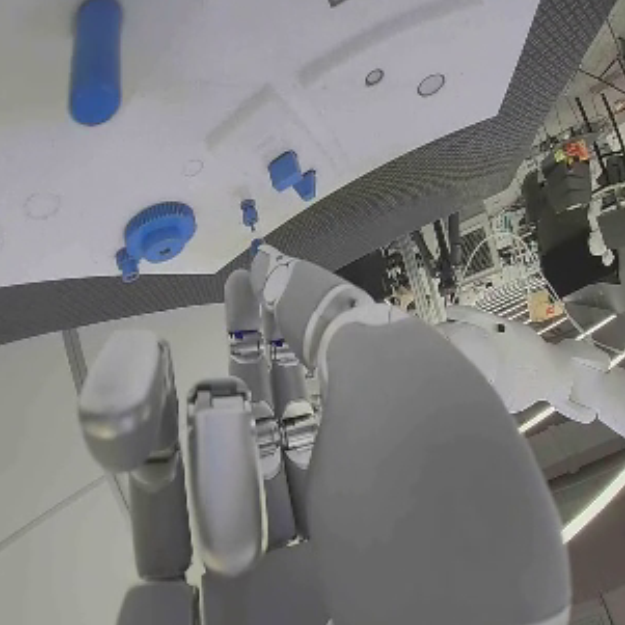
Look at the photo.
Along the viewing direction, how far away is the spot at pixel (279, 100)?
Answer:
~0.158 m
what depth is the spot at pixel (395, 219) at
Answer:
~0.477 m
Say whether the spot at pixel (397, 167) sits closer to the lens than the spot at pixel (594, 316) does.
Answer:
yes
